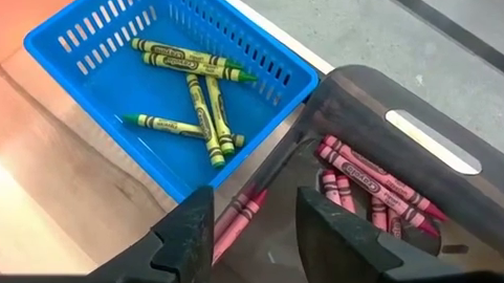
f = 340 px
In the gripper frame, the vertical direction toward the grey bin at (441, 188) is down.
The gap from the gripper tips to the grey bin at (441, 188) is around 6.3 inches.
